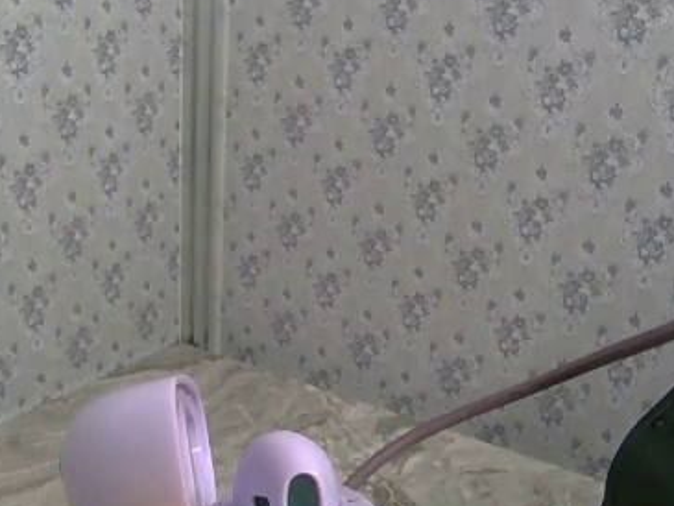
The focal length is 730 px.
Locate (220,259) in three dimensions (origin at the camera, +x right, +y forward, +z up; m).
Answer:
(-0.157, 0.968, -0.009)

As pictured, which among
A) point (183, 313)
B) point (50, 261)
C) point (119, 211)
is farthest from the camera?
point (183, 313)

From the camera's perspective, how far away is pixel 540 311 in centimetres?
75.7

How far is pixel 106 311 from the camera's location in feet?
2.767

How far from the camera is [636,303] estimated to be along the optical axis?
0.711 meters

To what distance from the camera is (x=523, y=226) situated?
752 millimetres

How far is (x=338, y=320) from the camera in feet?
2.915

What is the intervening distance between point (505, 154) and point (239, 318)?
0.417 m

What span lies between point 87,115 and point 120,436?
29.72 inches

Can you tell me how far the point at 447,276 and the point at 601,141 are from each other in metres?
0.204

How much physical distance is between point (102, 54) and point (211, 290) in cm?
33.7

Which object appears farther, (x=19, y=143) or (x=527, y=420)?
(x=527, y=420)

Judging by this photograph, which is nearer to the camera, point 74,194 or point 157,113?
point 74,194

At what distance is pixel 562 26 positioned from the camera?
707mm

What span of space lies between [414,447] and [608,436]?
19.9 centimetres

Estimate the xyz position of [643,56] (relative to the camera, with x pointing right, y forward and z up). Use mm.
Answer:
(268, 677, 171)

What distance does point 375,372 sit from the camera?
0.873 m

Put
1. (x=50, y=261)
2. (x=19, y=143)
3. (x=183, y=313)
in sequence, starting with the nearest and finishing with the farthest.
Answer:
(x=19, y=143) → (x=50, y=261) → (x=183, y=313)

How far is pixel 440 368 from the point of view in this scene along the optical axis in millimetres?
827

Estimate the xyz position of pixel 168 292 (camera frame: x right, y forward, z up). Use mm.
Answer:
(-223, 947, -53)

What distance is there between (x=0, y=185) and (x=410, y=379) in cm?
49.2

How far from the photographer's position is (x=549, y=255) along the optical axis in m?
0.744
